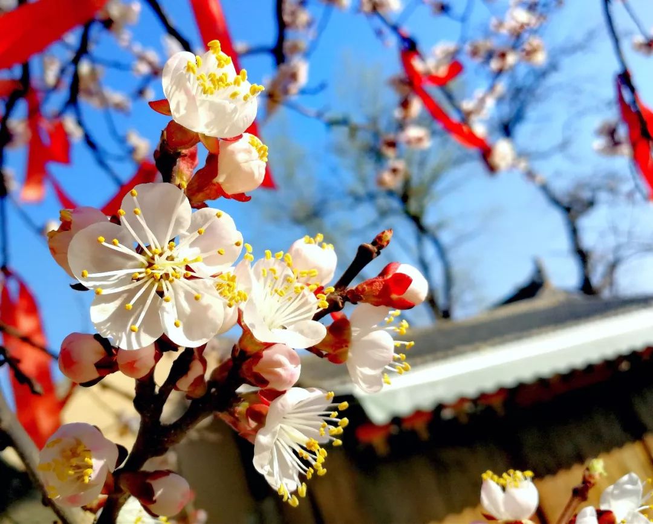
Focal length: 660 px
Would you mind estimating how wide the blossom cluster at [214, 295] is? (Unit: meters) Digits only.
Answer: 0.054
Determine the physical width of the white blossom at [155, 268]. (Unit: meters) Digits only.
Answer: 0.026
